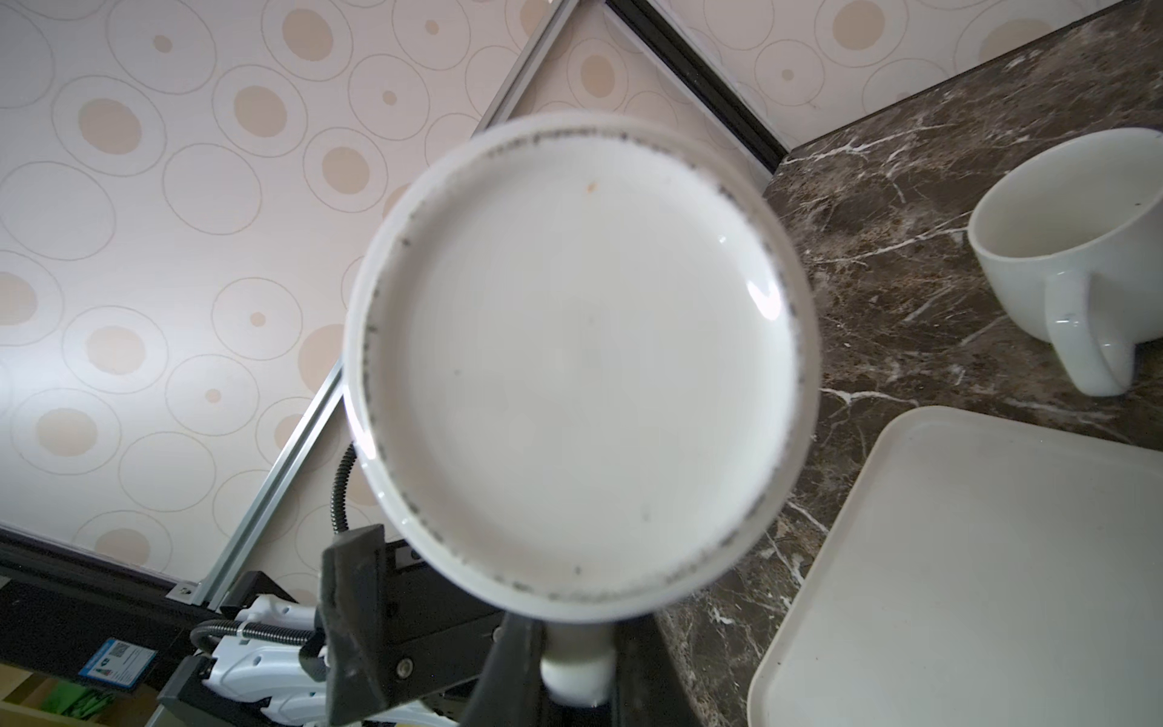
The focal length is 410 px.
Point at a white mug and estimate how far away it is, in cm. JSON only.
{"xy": [583, 339], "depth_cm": 6.3}
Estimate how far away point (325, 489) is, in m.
0.593
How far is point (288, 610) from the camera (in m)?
0.328
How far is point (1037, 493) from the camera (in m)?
0.241
